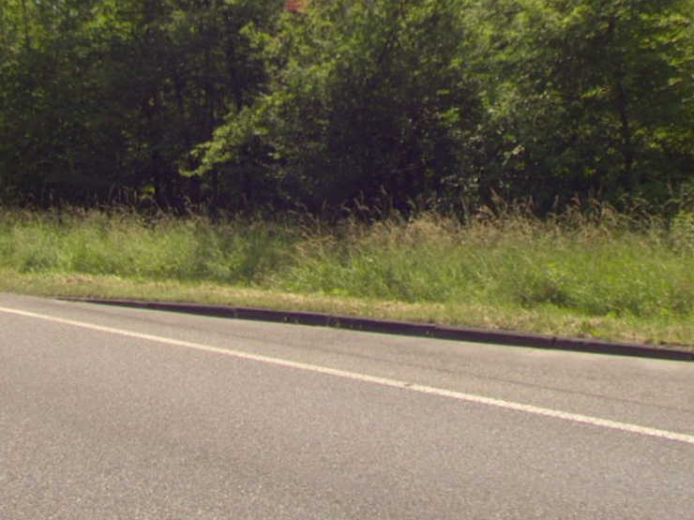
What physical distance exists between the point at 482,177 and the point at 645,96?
3.11 m

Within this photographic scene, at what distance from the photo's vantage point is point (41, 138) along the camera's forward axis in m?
24.0

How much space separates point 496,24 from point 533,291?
25.7 ft

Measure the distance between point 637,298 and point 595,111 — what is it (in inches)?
240

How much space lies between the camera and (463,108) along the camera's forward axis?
20.1 metres

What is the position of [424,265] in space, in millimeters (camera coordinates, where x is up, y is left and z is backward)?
(-52, -980, -12334)

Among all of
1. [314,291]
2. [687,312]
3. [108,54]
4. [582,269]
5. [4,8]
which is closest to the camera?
[687,312]

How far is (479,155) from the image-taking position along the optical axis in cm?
1691

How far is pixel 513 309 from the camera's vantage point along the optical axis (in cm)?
1109

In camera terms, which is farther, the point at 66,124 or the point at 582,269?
the point at 66,124

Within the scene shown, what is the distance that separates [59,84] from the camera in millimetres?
24209

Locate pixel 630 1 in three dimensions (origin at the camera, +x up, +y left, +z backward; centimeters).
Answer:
(402, -449, -1497)

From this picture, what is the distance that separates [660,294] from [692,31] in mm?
6718

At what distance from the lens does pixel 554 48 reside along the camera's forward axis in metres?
16.1

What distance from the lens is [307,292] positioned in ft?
40.5

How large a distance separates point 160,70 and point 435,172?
669 cm

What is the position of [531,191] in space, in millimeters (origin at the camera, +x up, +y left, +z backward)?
(1107, -2984, -15624)

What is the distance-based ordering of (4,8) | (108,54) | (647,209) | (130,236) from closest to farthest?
(647,209)
(130,236)
(108,54)
(4,8)

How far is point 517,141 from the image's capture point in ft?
50.7

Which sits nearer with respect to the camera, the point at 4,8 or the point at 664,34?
the point at 664,34

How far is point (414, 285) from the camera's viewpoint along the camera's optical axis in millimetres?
11713

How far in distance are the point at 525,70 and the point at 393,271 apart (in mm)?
6749

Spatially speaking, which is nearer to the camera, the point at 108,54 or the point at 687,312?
the point at 687,312
